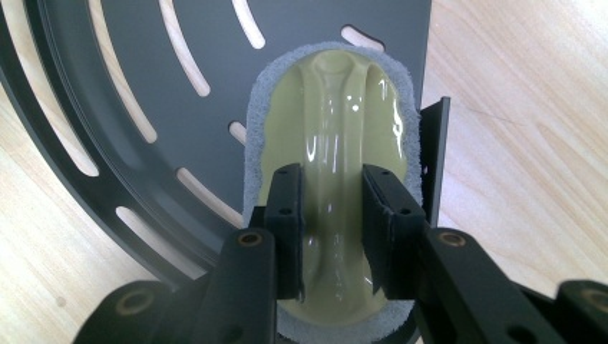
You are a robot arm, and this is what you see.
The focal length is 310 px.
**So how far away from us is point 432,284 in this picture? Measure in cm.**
7 cm.

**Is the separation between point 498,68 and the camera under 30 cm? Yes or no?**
Yes.

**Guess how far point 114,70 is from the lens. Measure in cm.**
18 cm.

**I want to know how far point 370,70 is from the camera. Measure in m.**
0.11 m.

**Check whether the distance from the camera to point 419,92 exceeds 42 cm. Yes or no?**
No.

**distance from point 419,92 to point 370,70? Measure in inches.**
3 in.

